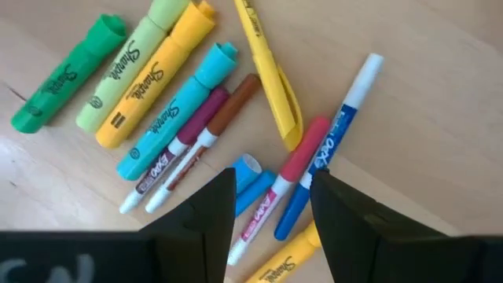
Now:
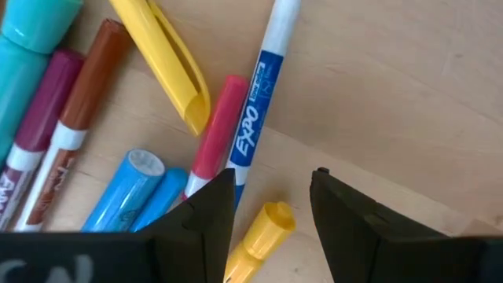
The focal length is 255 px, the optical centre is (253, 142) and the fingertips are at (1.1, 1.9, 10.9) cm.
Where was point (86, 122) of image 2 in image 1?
[220, 131]
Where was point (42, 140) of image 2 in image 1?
[192, 138]
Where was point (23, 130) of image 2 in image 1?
[183, 130]
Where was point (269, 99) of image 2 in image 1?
[343, 135]
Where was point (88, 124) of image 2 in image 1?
[221, 133]
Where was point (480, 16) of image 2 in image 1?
out of view
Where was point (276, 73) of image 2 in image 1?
[350, 119]
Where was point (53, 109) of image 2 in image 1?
[203, 121]
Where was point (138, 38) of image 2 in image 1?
[266, 85]
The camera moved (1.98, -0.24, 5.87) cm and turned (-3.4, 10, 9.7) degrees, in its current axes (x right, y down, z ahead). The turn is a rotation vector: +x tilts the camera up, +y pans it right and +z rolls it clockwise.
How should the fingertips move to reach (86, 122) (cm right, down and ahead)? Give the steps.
Match in image 1: (220, 131)
Lens distortion: small
With the camera's turn undone = (220, 131) rotated by (3.4, -10, -9.7) degrees = (170, 125)
Parallax in x = 170 - 86 = 84 px
Pixels from centre = 170 - 253 = -83 px
Depth = (focal length * move right - pixels from centre * move ahead) / parallax = (255 * 1.98 - (-83) * 5.87) / 84 = (504.9 - (-487.21)) / 84 = 992.11 / 84 = 11.8 cm
Right of the camera = (x - centre x) * depth / focal length = (86 - 253) * 11.8 / 255 = -7.7 cm
Down from the camera = (y - centre y) * depth / focal length = (122 - 142) * 11.8 / 255 = -0.9 cm
From the fingertips = (right, down, depth) - fingertips = (-7.7, -0.9, 11.8) - (1.1, 1.9, 10.9) = (-8.8, -2.8, 0.9) cm
Between the fingers? no
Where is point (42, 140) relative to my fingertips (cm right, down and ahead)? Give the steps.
Match in image 1: (192, 138)
Lens distortion: small
With the camera's turn undone = (192, 138) rotated by (3.4, -10, -9.7) degrees = (141, 137)
Parallax in x = 141 - 42 = 99 px
Pixels from centre = 141 - 253 = -112 px
Depth = (focal length * move right - pixels from centre * move ahead) / parallax = (255 * 1.98 - (-112) * 5.87) / 99 = (504.9 - (-657.44)) / 99 = 1162.34 / 99 = 11.7 cm
Right of the camera ≈ -9.9 cm
Down from the camera ≈ -0.1 cm
From the fingertips = (right, down, depth) - fingertips = (-9.9, -0.1, 11.7) - (1.1, 1.9, 10.9) = (-11.0, -2.0, 0.8) cm
Between the fingers? no
